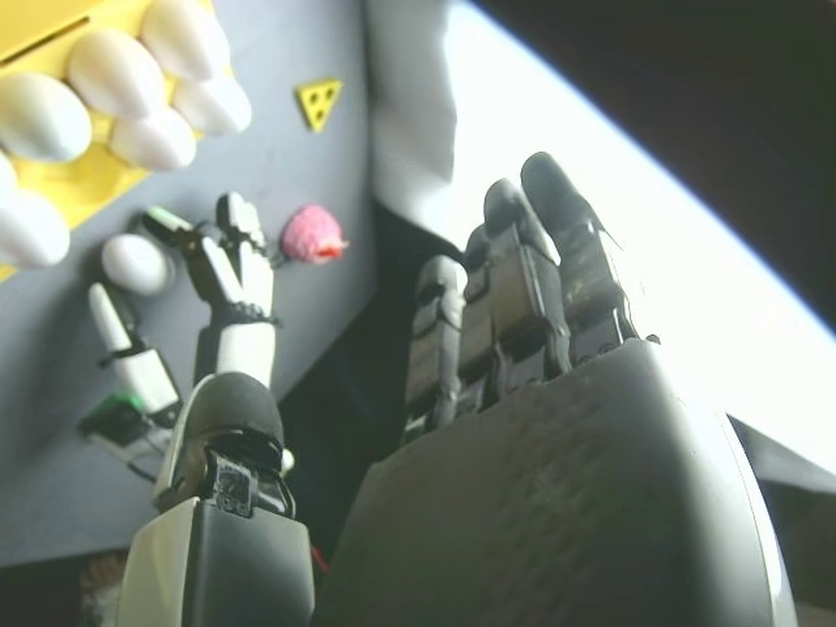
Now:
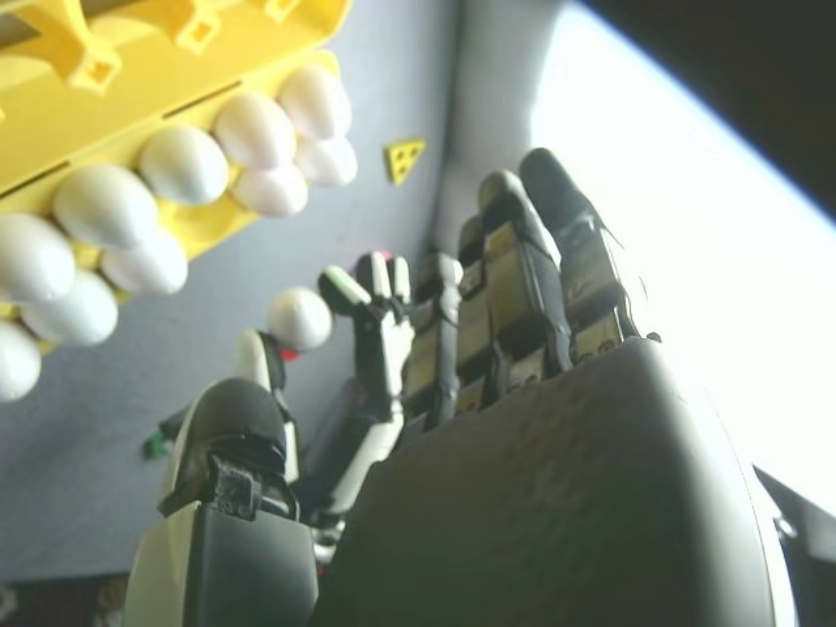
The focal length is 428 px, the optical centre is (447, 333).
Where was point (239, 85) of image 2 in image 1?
[87, 22]
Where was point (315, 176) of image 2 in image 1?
[204, 124]
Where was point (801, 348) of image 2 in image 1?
[734, 271]
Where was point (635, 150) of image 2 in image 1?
[556, 76]
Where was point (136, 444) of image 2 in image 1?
[74, 425]
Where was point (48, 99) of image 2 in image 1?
out of view
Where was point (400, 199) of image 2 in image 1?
[324, 147]
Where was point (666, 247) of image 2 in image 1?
[598, 179]
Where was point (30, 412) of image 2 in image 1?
out of view
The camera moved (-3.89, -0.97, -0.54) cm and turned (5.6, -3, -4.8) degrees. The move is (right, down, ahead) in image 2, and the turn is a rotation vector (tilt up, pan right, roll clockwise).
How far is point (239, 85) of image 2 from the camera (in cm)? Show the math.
Match in image 1: (87, 22)
Lens distortion: too large to triangulate
Depth by eye: about 23.2 cm
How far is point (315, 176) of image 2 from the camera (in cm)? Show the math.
Match in image 1: (204, 124)
Lens distortion: small
With the camera's turn undone = (204, 124) rotated by (-5.6, 3, 4.8) degrees = (257, 161)
Shift in x = 257 - 315 = -58 px
Pixels from centre = 257 - 447 = -190 px
Depth = (focal length * move right - pixels from centre * move ahead) / shift = (428 * (-3.89) - (-190) * (-0.54)) / (-58) = (-1664.92 - 102.6) / (-58) = -1767.52 / (-58) = 30.5 cm
